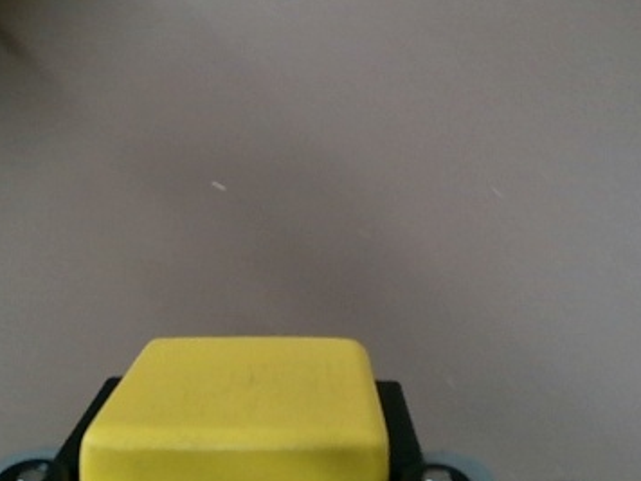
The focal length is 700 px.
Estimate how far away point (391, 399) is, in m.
0.144
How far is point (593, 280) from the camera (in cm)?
49.3
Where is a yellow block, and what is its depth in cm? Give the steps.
Location: (233, 458)
Endpoints: (81, 465), (386, 465)
Span in the image = 386 − 81 = 305 px
Real span ≈ 4.7 cm
Depth = focal length × real span / span in the image = 700 × 4.7 / 305 = 10.8 cm
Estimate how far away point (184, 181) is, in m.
0.489
